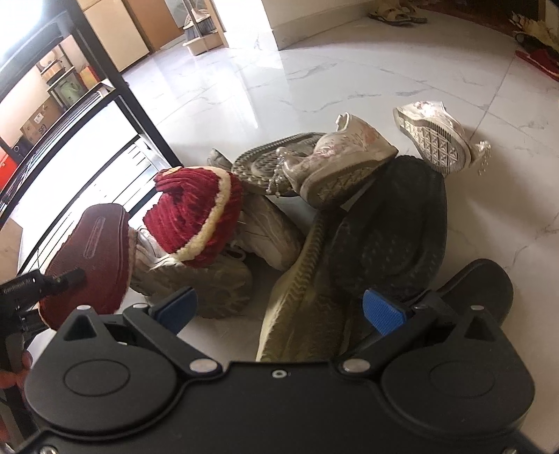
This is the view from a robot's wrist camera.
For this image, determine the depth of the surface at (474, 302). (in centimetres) 22.8 centimetres
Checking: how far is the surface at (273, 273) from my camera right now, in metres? 0.350 metres
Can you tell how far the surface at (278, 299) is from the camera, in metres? 0.238 metres
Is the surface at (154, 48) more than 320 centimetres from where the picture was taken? no
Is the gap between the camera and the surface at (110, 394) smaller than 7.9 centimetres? yes
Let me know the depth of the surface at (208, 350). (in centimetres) 31.4 centimetres
